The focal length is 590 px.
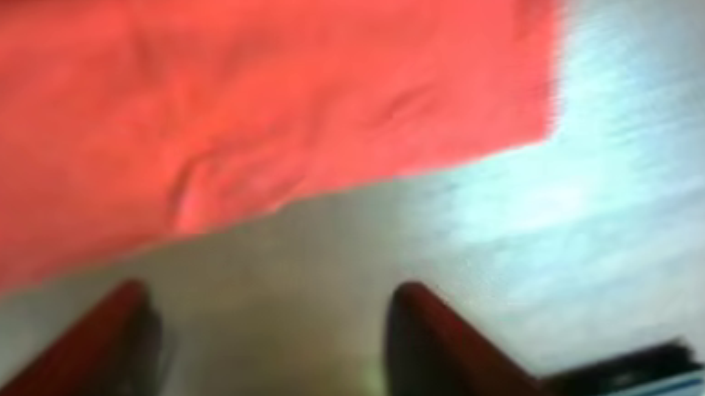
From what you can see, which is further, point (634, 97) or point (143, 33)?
point (634, 97)

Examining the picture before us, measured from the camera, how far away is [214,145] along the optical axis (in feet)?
0.856

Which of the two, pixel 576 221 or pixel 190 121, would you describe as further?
pixel 576 221

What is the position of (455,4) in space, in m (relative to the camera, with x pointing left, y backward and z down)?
(-0.042, -0.256, -0.080)

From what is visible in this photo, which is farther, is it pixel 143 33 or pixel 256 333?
pixel 256 333

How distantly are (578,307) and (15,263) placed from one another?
12.28 inches

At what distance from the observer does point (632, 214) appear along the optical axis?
340 millimetres

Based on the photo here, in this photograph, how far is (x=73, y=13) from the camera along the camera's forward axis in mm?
218

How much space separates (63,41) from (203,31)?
5.6 centimetres

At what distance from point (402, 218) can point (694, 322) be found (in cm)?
22.0

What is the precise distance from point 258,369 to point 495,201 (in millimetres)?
161

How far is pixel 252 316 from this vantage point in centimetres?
31.5

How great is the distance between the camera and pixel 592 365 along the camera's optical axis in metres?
0.400

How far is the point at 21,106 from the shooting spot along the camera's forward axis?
22.9 centimetres

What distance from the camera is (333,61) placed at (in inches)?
10.05

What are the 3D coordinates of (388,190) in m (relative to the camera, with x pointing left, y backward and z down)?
(-0.016, -0.295, -0.003)

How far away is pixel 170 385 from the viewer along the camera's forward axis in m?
0.327

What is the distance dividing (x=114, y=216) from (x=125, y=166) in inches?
1.05

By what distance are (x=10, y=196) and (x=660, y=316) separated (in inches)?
14.78

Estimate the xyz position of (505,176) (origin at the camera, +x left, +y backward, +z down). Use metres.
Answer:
(-0.074, -0.307, -0.011)

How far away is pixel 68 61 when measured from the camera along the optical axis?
0.226m
